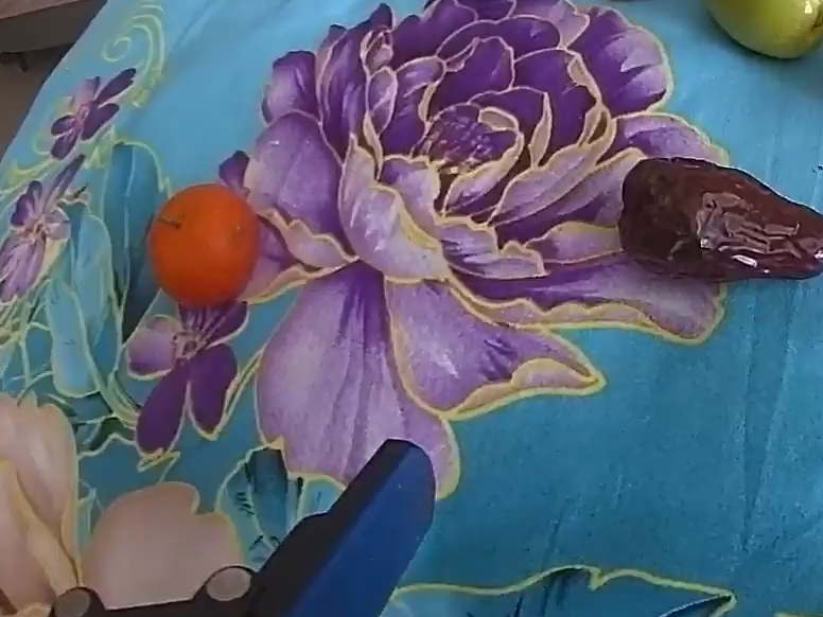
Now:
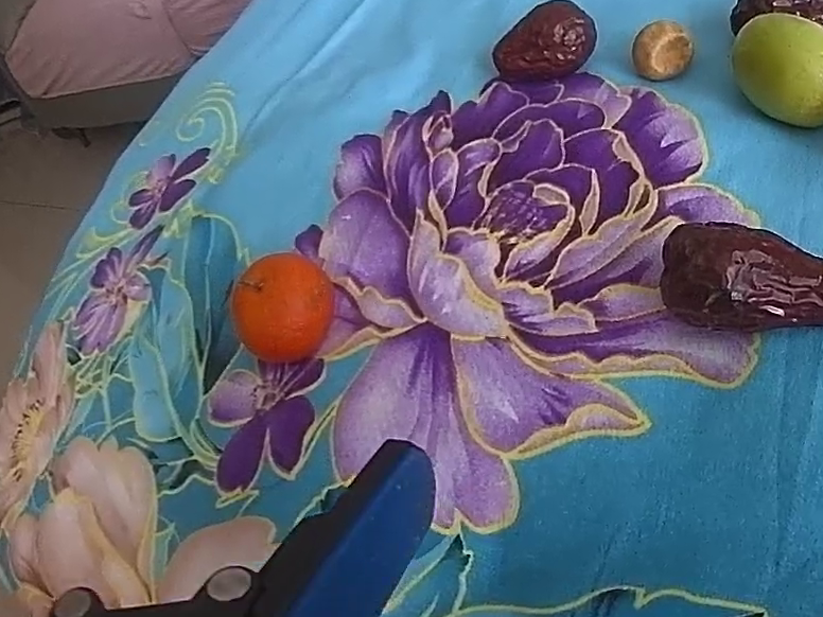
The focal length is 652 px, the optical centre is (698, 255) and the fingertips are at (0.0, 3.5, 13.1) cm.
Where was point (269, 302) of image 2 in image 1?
[189, 239]
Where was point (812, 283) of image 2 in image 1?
[788, 232]
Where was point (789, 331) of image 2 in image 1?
[759, 283]
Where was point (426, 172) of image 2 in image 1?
[362, 92]
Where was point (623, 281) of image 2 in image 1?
[575, 219]
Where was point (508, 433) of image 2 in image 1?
[447, 389]
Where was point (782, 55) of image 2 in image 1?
out of view
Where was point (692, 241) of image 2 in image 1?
[658, 179]
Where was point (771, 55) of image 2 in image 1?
out of view
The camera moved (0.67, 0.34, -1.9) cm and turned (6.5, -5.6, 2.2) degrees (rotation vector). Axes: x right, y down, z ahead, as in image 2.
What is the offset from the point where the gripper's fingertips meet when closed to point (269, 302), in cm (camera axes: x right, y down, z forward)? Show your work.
In image 1: (189, 239)
Lens distortion: too large to triangulate
Depth ~ 17.8 cm
Right of the camera ~ -13.9 cm
Down from the camera ~ 1.5 cm
Offset = (right, down, depth) - fingertips = (-13.9, 1.5, 17.8) - (0.0, 3.5, 13.1) = (-13.9, -2.0, 4.7) cm
Would the fingertips close on that exact spot? no
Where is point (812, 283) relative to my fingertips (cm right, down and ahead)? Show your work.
In image 1: (788, 232)
Lens distortion: small
With the camera's turn undone = (788, 232) rotated by (-6.5, 5.6, -2.2) degrees = (855, 302)
Disparity in x = 855 - 812 = 43 px
Pixels from centre = 855 - 698 = 157 px
Depth = (focal length * move right - pixels from centre * move ahead) / disparity = (652 * 0.67 - 157 * (-1.9)) / 43 = (436.84 - (-298.3)) / 43 = 735.14 / 43 = 17.1 cm
Right of the camera = (x - centre x) * depth / focal length = (812 - 698) * 17.1 / 652 = 3.0 cm
Down from the camera = (y - centre y) * depth / focal length = (283 - 255) * 17.1 / 652 = 0.7 cm
Offset = (right, down, depth) - fingertips = (3.0, 0.7, 17.1) - (0.0, 3.5, 13.1) = (3.0, -2.8, 4.0) cm
Would the fingertips close on that exact spot? no
